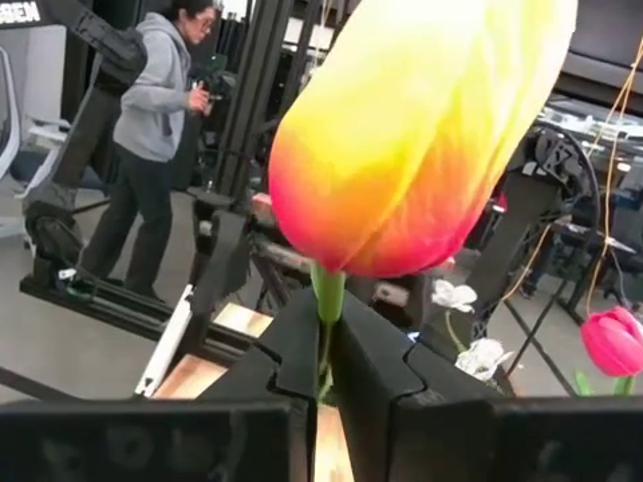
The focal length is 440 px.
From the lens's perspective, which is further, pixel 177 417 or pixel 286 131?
pixel 286 131

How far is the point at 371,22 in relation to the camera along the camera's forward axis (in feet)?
0.271

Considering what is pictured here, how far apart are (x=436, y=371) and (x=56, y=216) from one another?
66.4cm

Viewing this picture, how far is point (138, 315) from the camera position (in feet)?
2.117

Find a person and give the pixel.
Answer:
(154, 93)

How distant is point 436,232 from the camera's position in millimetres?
86

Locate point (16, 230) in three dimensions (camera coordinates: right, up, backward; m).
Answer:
(-1.697, 0.056, -2.293)

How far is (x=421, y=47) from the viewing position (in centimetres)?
7.8

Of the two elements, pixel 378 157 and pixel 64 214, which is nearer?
pixel 378 157

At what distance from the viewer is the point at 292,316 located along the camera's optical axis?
87mm

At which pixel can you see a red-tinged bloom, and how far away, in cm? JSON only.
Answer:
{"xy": [414, 121], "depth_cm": 7.8}

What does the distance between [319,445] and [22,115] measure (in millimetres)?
2350

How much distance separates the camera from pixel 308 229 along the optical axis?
0.085m

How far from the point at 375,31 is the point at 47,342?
206.2 centimetres

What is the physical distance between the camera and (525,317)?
3.626 m

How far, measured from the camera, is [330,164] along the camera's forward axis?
8.0cm

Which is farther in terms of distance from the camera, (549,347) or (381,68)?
(549,347)

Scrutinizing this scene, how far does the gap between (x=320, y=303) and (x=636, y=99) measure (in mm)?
5201

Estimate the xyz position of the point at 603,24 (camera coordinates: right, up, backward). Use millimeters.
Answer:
(2531, 1946, -4040)
